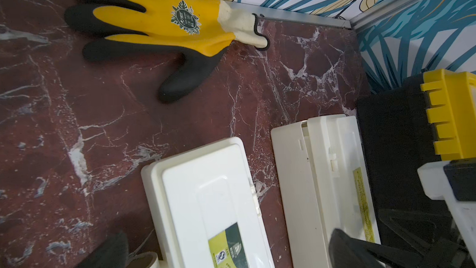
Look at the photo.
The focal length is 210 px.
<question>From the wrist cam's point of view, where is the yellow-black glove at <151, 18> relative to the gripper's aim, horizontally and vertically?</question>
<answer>Left by 86 millimetres; up by 81 millimetres.</answer>
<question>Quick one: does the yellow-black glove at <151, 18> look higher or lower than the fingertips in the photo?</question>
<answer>Higher.</answer>
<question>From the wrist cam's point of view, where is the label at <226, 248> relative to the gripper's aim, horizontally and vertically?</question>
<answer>Left by 0 millimetres; down by 74 millimetres.</answer>
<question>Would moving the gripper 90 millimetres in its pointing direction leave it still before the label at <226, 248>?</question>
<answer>No.</answer>
